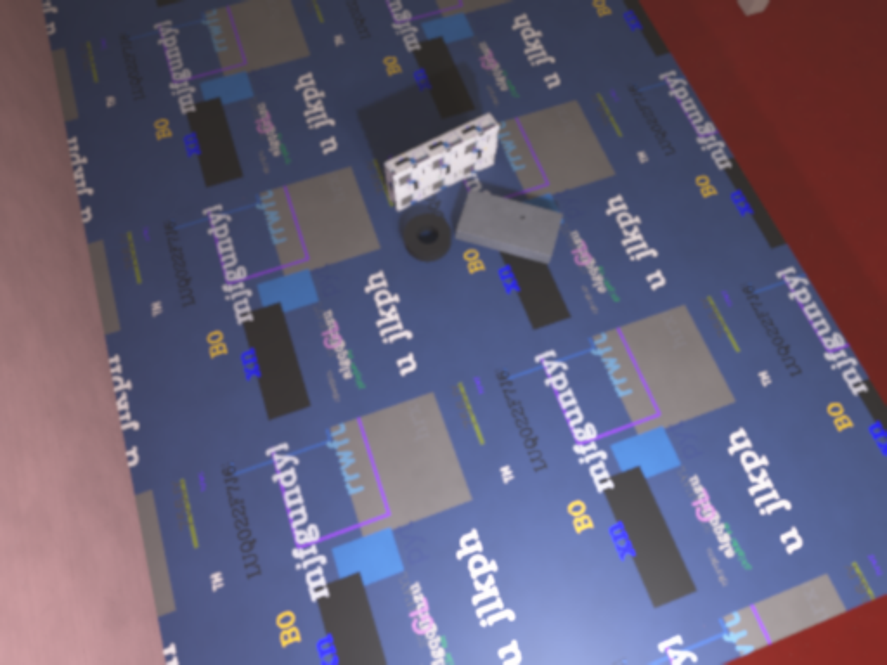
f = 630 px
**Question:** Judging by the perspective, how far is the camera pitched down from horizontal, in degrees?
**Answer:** 70

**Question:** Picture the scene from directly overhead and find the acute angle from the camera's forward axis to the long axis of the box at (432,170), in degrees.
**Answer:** 59

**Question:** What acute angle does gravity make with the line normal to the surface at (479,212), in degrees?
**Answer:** 0

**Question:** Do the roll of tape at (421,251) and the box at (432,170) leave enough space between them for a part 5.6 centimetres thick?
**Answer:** No.

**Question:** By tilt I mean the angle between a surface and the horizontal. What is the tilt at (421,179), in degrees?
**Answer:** 90

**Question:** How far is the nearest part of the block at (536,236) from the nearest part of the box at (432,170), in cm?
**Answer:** 3.4

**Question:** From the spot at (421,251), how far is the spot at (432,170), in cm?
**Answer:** 11.8

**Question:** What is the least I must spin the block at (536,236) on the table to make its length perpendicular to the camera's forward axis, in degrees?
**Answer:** 17

